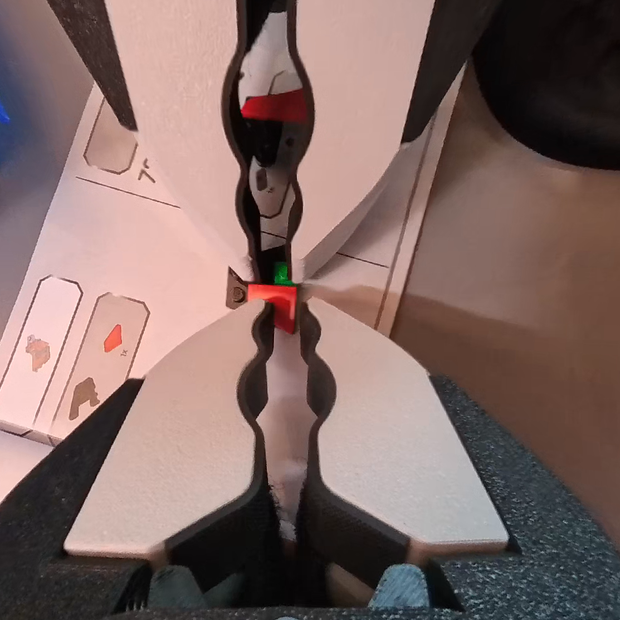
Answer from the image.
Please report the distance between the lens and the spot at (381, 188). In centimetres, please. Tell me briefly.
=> 11.9 centimeters.
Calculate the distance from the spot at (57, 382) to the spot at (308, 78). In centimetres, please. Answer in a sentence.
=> The distance is about 12.4 centimeters.
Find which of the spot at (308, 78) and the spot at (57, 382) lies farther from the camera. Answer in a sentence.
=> The spot at (57, 382), it's more distant.
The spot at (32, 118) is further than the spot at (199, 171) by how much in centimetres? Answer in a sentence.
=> I'd say 5.0 centimeters.
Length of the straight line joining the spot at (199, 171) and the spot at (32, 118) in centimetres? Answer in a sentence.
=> I'd say 9.5 centimeters.
